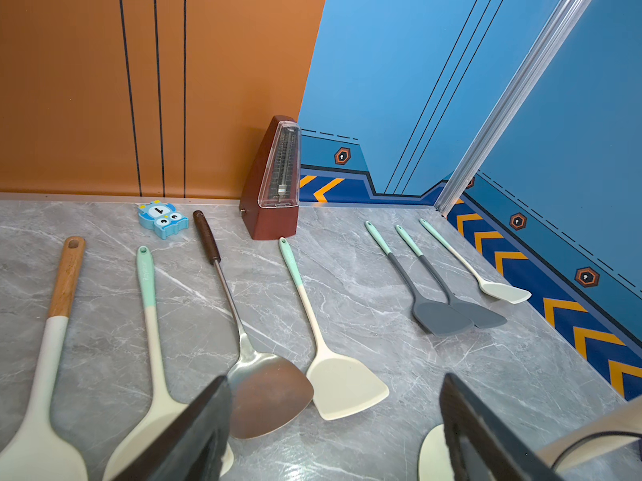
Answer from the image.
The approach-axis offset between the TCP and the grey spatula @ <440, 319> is 30.5 centimetres.
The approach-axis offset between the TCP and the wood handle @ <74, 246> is 25.7 centimetres.
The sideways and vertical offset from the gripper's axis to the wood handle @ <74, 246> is 35.6 centimetres left and 8.8 centimetres down.
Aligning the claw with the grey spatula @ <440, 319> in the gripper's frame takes 18.5 centimetres right and 25.5 centimetres down.
